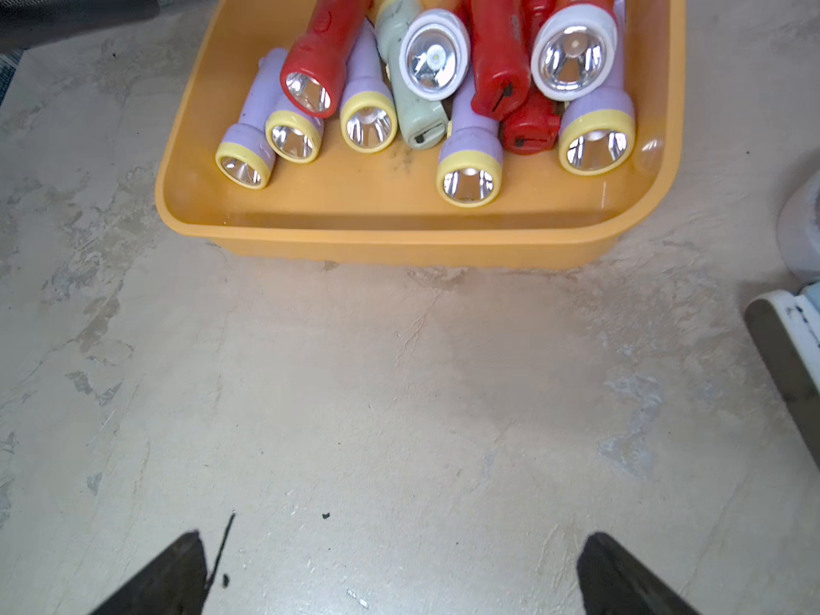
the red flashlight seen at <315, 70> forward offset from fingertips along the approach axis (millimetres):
278
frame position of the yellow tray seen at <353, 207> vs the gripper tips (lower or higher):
higher
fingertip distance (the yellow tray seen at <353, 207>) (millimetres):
287
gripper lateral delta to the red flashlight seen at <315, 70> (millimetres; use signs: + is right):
-62
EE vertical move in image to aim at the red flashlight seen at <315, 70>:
up
